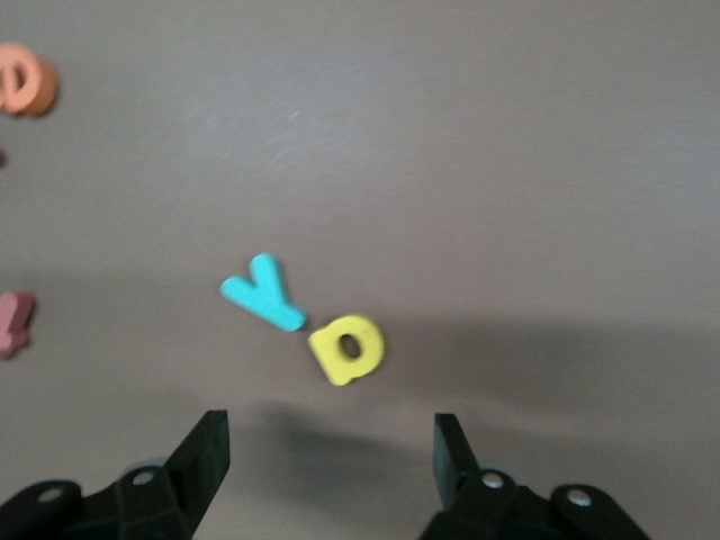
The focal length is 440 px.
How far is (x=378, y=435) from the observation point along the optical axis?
0.594 feet

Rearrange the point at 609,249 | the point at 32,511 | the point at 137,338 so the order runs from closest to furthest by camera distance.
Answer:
the point at 32,511 → the point at 609,249 → the point at 137,338

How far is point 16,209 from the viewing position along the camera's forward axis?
18.8cm

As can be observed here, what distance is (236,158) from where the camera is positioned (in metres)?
0.177

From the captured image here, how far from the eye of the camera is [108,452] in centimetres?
19.3

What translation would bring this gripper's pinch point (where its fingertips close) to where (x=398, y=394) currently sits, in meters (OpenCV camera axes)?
(0.026, -0.009, 0.015)

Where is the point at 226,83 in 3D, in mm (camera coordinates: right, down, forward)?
(-55, -76, 175)

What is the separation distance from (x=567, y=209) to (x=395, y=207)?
0.066m

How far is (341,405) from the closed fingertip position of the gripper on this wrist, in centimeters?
1.8

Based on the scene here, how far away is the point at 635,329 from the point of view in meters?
0.168

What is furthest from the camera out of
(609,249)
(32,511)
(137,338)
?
(137,338)

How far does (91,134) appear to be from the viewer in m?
0.182

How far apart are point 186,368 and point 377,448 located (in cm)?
8.8

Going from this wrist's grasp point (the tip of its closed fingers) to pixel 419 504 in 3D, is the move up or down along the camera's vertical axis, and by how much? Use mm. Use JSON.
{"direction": "down", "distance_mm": 38}

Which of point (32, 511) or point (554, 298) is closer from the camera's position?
point (32, 511)

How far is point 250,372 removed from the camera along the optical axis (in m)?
0.184

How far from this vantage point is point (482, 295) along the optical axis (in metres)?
0.172

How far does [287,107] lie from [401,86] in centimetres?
4.6

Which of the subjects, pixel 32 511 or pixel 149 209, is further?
pixel 149 209

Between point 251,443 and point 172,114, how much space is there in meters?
0.143

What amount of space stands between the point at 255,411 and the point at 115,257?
89 mm

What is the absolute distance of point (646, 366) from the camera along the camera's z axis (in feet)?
0.554

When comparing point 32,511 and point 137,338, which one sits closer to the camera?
point 32,511

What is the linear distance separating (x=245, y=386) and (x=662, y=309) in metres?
0.170

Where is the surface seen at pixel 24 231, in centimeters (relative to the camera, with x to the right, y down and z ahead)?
(-14.8, -1.8, 18.8)

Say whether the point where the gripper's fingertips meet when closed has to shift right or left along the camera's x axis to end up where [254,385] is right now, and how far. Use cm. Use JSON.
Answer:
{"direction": "left", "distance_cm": 3.5}

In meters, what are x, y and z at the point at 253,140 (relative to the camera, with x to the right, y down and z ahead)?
(-0.044, -0.053, 0.176)
